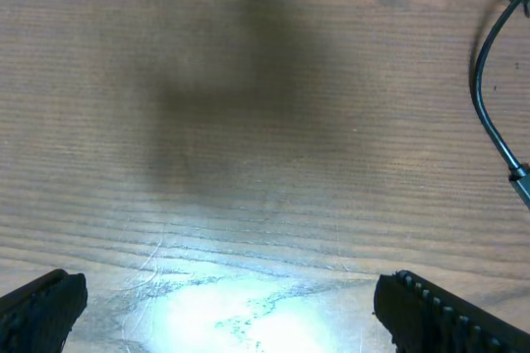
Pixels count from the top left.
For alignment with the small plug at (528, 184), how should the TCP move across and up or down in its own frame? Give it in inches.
7.6 inches right, 0.9 inches down

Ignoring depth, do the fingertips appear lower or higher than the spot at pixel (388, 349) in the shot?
higher

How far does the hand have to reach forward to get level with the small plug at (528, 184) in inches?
4.4 inches

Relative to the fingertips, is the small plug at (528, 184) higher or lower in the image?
higher

